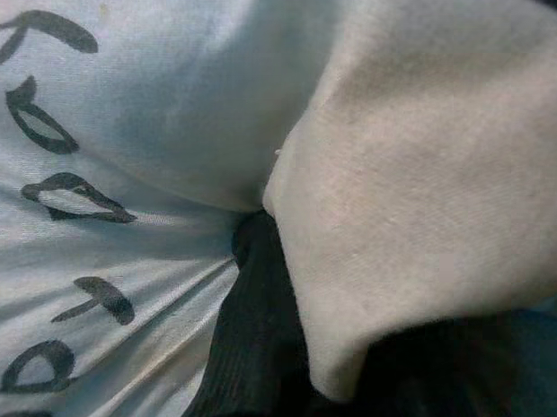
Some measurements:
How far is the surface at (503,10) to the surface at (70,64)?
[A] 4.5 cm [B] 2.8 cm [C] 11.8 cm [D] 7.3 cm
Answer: D
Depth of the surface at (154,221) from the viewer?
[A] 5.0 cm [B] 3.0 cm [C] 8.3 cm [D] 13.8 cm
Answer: C
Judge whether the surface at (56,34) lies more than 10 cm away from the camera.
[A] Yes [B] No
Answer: B
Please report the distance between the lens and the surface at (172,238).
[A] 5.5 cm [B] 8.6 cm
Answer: B
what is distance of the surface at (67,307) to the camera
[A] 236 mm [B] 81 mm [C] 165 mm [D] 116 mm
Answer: B
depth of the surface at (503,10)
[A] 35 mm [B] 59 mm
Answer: B
